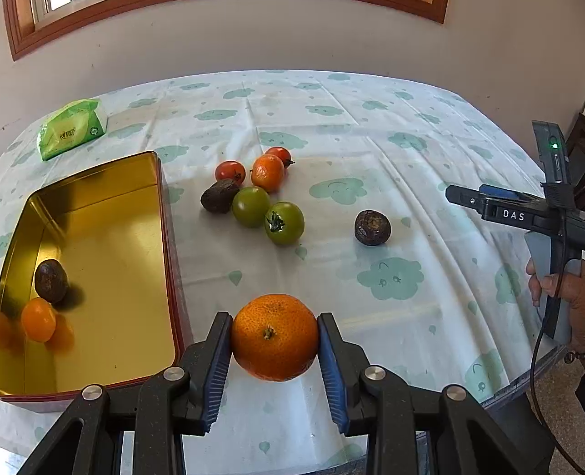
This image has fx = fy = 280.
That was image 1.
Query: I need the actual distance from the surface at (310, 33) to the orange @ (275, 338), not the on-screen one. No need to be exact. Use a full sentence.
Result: A straight line from the surface at (310, 33) to the orange @ (275, 338) would be 93 centimetres long.
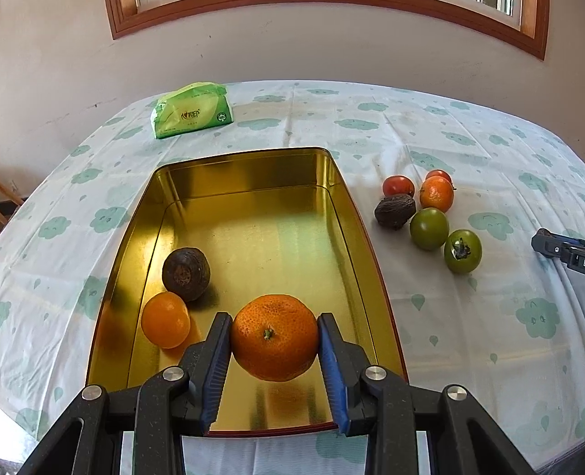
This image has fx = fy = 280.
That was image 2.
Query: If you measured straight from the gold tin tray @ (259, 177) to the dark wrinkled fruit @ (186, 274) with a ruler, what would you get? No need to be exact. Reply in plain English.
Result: Straight-line distance, the gold tin tray @ (259, 177) to the dark wrinkled fruit @ (186, 274): 13 centimetres.
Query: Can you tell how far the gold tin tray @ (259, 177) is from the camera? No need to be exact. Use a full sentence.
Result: The distance from the camera to the gold tin tray @ (259, 177) is 28 centimetres.
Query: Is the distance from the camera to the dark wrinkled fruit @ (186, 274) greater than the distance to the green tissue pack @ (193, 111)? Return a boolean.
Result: False
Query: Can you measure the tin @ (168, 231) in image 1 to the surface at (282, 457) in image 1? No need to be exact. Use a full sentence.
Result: Between the tin @ (168, 231) in image 1 and the surface at (282, 457) in image 1, the distance is 19 centimetres.
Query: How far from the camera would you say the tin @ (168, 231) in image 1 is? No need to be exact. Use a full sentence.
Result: The camera's distance to the tin @ (168, 231) in image 1 comes out to 20 centimetres.
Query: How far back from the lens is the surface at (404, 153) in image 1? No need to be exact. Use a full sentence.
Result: The surface at (404, 153) in image 1 has a depth from the camera of 39 centimetres.
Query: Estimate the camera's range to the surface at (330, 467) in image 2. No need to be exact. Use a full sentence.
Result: The camera's distance to the surface at (330, 467) in image 2 comes out to 12 centimetres.
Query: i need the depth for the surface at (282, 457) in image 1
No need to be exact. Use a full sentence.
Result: The estimated depth of the surface at (282, 457) in image 1 from the camera is 14 centimetres.
